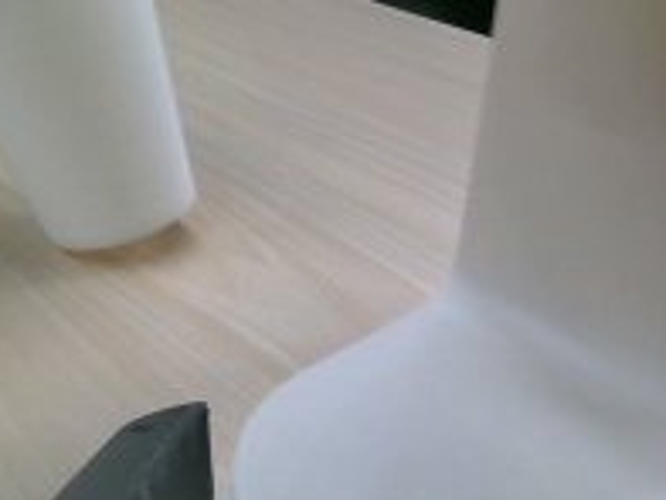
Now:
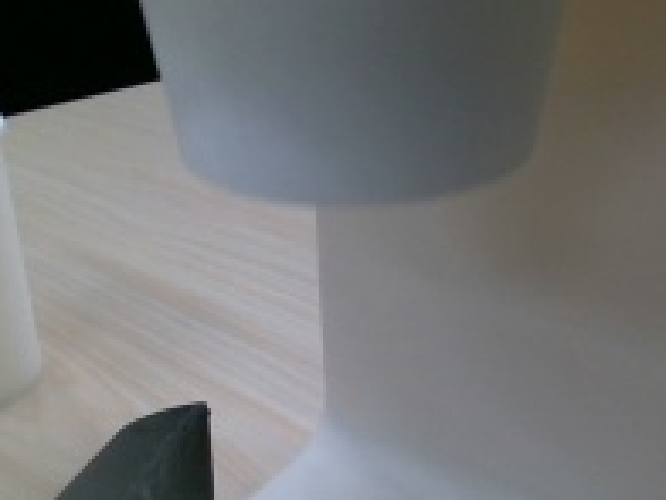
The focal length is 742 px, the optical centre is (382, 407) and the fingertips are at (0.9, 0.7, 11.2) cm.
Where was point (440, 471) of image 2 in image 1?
[563, 329]
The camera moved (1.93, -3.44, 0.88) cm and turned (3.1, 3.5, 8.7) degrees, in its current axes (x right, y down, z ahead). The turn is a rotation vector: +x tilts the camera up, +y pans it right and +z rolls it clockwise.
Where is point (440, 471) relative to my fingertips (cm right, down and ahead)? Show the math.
Same point in image 1: (563, 329)
Lens distortion: small
Corrected for the turn = (563, 329) rotated by (-3.1, -3.5, -8.7) degrees = (504, 347)
Parallax in y = 347 - 471 = -124 px
Pixels from centre = 347 - 407 = -60 px
Depth = (focal length · move down - pixels from centre · move ahead) / parallax = (742 · (-3.44) - (-60) · 0.88) / (-124) = (-2552.48 - (-52.8)) / (-124) = -2499.68 / (-124) = 20.2 cm
Right of the camera = (x - centre x) · depth / focal length = (440 - 382) · 20.2 / 742 = 1.6 cm
Down from the camera = (y - centre y) · depth / focal length = (471 - 407) · 20.2 / 742 = 1.7 cm
From the fingertips = (right, down, depth) - fingertips = (1.6, 1.7, 20.2) - (0.9, 0.7, 11.2) = (0.7, 1.0, 9.0) cm
Between the fingers? no
